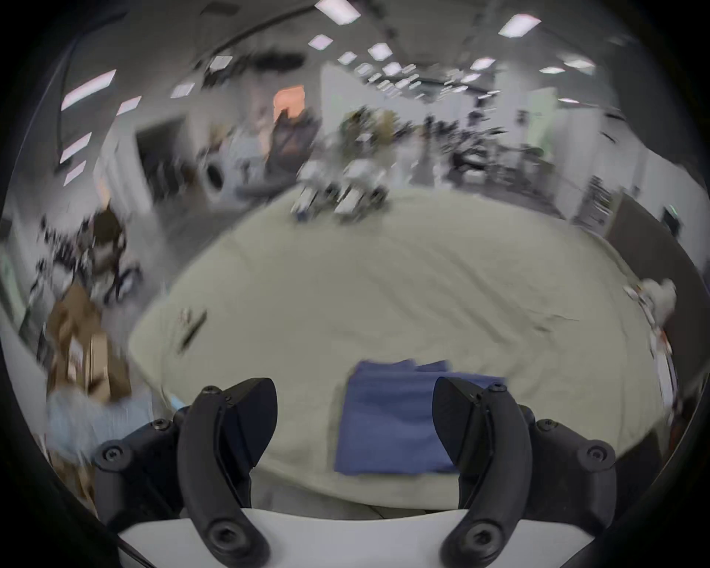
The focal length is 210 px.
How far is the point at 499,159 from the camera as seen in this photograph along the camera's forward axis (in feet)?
10.043

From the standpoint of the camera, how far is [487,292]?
42.5cm

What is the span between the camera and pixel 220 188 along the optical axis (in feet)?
6.236

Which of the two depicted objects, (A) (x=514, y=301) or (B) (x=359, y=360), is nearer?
(B) (x=359, y=360)

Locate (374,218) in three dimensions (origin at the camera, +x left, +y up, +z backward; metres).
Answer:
(-0.067, 0.233, -0.715)

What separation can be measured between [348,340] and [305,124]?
6.572 ft

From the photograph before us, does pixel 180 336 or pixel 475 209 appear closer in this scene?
pixel 180 336

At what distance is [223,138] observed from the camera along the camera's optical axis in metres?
1.560

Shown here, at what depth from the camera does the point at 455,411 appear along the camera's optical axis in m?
0.081

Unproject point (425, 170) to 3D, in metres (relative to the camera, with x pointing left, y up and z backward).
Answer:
(-1.225, 1.994, -3.200)

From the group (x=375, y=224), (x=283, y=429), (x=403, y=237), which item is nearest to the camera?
(x=283, y=429)

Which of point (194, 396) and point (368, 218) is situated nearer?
point (194, 396)

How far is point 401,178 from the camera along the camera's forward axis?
2.829 m

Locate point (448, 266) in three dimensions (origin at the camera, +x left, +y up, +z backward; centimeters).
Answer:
(-23.6, 4.7, -50.0)

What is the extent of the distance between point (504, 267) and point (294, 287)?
563mm

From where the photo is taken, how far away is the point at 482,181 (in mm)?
2702

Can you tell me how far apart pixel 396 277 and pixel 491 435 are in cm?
44.1

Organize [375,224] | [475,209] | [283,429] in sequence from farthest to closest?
1. [475,209]
2. [375,224]
3. [283,429]

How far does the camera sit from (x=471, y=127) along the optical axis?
2652 mm

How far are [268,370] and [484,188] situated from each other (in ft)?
11.319

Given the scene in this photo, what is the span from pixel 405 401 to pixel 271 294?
1.210 ft

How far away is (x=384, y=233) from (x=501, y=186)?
3456 mm

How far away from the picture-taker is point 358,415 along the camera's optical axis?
0.877 feet
